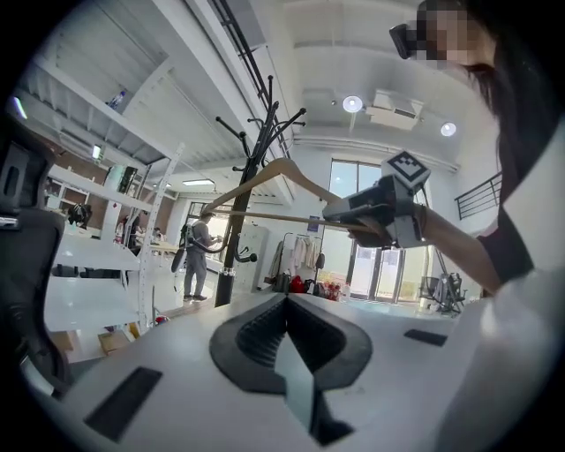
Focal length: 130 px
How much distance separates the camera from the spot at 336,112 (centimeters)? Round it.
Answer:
I'd estimate 358 centimeters.
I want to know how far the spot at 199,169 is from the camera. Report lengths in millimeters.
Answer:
It's 2842 millimeters away.
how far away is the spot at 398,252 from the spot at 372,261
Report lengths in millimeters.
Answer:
Around 1029 millimeters, point to point.
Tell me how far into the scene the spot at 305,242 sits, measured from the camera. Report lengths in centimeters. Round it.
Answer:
368 centimeters.
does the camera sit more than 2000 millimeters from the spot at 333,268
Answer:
Yes.
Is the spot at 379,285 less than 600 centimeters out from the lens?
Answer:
Yes.
